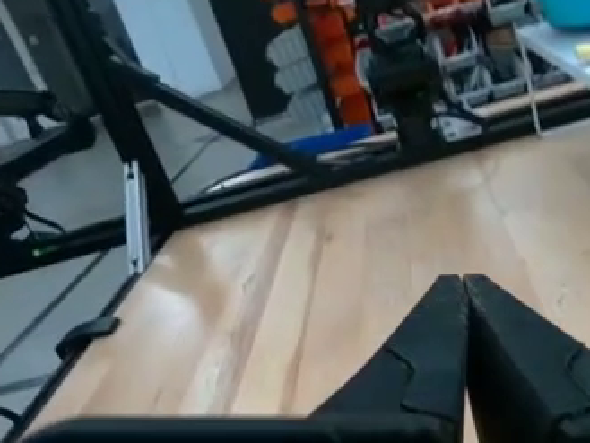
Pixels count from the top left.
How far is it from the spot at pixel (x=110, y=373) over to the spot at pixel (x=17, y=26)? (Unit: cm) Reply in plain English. From the spot at pixel (x=110, y=373) to the spot at pixel (x=17, y=26) it is 522.2 centimeters.
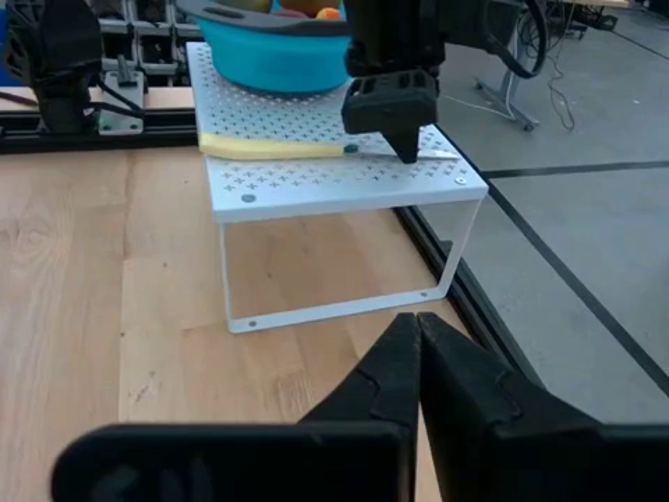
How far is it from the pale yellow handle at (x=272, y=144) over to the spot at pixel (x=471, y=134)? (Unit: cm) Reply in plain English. From the pale yellow handle at (x=272, y=144) to the spot at pixel (x=471, y=134) it is 258.5 centimeters.
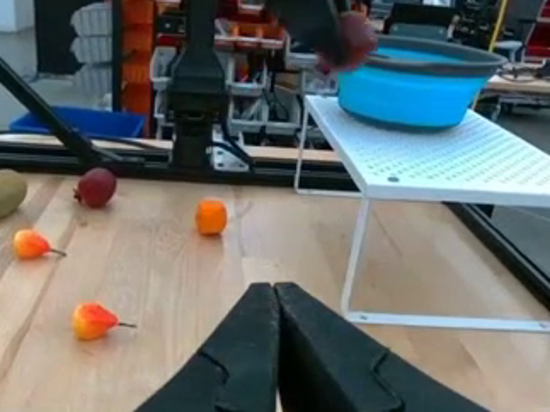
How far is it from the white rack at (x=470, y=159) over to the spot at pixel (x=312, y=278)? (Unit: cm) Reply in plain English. From the white rack at (x=470, y=159) to the spot at pixel (x=312, y=278) it is 19.1 centimeters.
